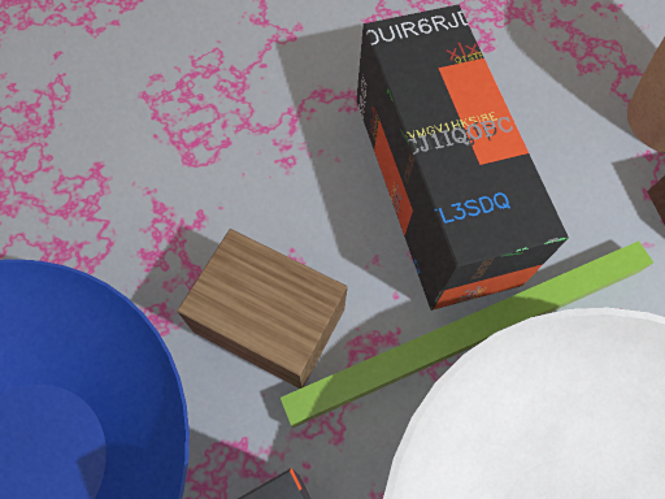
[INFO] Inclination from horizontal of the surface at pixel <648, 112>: 82 degrees
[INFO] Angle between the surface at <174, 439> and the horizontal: 51 degrees
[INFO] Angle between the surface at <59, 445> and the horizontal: 0 degrees
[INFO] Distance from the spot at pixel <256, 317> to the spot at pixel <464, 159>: 117 mm
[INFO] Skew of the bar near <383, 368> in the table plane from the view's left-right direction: 24 degrees
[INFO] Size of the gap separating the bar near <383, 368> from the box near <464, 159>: 5 mm
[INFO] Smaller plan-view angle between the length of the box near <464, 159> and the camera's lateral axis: 74 degrees
